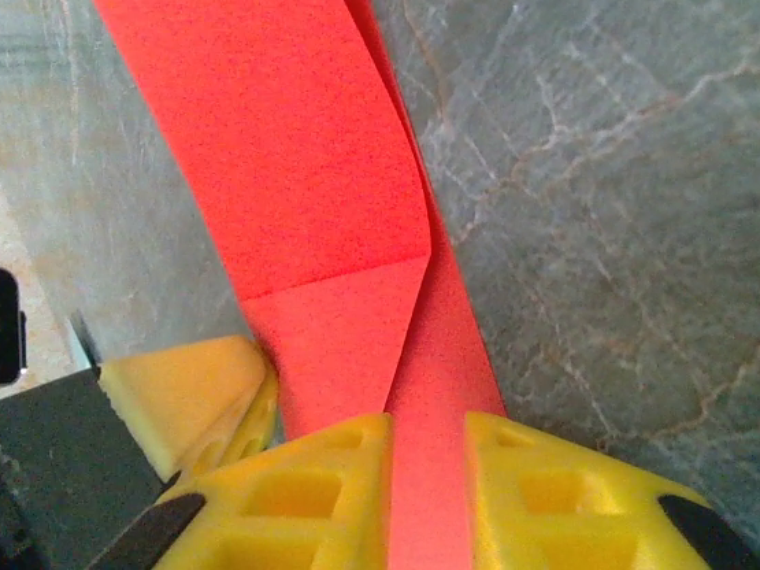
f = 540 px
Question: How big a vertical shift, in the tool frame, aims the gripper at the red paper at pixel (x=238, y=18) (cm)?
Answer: 6.5 centimeters up

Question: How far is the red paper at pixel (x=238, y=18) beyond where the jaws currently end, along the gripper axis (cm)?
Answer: roughly 5.6 centimeters

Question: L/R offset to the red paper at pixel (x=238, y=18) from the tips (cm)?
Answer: 4.2 centimeters to the left

